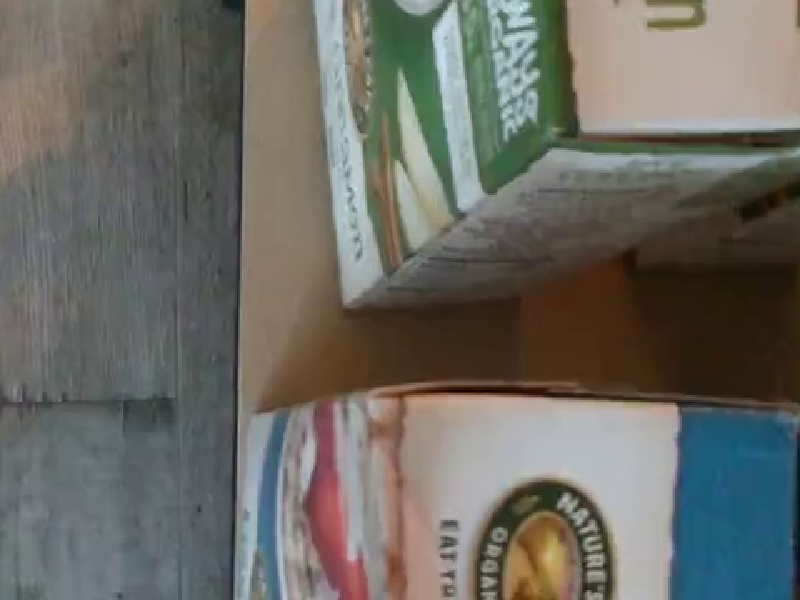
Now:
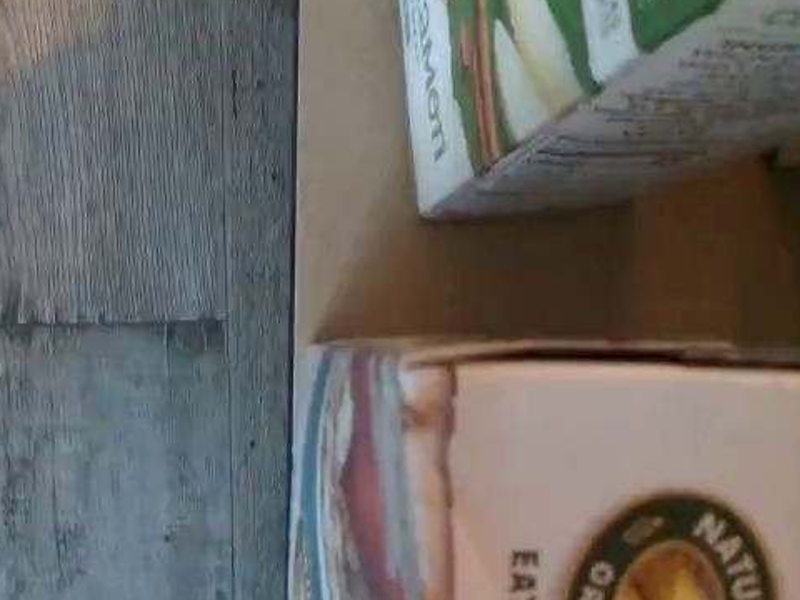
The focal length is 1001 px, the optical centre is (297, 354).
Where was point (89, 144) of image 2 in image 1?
[55, 244]
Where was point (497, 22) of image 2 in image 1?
[397, 161]
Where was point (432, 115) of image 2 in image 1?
[352, 225]
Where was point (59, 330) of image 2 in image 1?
[25, 408]
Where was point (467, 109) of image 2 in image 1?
[377, 223]
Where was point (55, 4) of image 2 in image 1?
[28, 124]
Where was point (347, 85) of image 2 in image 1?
[283, 200]
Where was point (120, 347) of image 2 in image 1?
[80, 423]
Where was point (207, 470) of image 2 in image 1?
[157, 534]
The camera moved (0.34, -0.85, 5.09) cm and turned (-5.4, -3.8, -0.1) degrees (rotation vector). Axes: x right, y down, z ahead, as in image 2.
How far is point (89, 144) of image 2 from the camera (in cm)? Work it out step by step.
In image 1: (55, 244)
Lens distortion: small
Without the rotation = (55, 244) rotated by (5.4, 3.8, 0.1) degrees = (122, 149)
Shift in x = 122 − 89 = 33 px
Pixels from centre = 122 − 297 = -175 px
Depth = (focal length × move right − pixels from centre × move ahead) / shift = (1001 × 0.34 − (-175) × 5.09) / 33 = (340.34 − (-890.75)) / 33 = 1231.09 / 33 = 37.3 cm
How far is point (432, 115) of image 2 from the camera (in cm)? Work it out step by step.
In image 1: (352, 225)
Lens distortion: small
Without the rotation = (352, 225) rotated by (5.4, 3.8, 0.1) degrees = (421, 127)
Shift in y = 127 − 115 = 12 px
Pixels from centre = 127 − 354 = -227 px
Depth = (focal length × move down − pixels from centre × move ahead) / shift = (1001 × (-0.85) − (-227) × 5.09) / 12 = (-850.85 − (-1155.43)) / 12 = 304.58 / 12 = 25.4 cm
